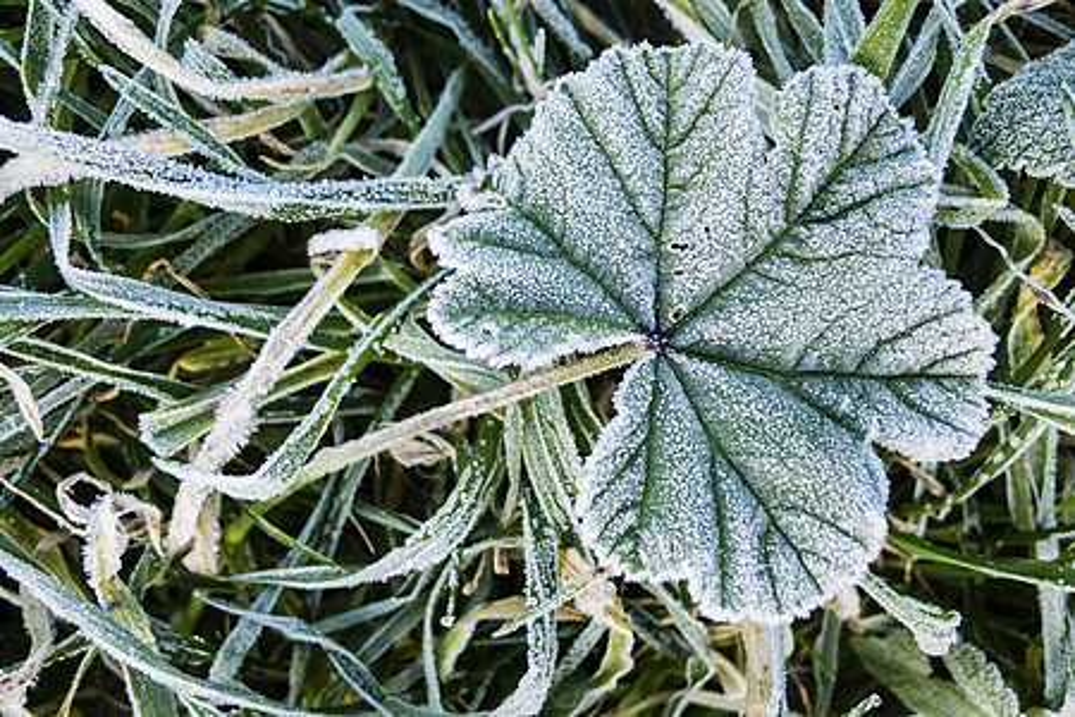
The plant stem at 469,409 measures 0.2 centimetres across.
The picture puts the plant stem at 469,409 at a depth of 19.7 centimetres.
